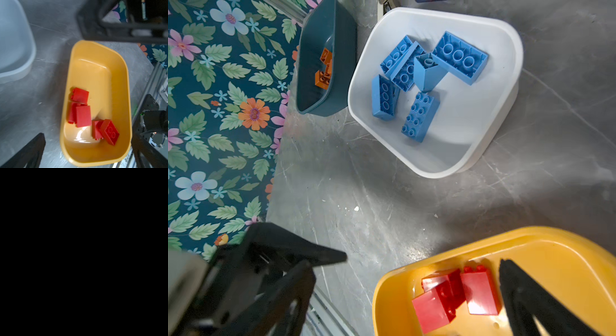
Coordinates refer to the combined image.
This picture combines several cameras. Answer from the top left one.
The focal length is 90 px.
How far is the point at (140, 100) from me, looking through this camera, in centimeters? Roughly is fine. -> 34 cm
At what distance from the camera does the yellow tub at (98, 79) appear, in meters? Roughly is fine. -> 0.29 m
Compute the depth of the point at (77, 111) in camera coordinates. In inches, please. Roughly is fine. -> 8 in
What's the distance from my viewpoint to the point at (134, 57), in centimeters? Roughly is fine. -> 39 cm
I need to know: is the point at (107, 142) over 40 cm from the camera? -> nope
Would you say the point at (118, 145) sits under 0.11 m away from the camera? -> nope
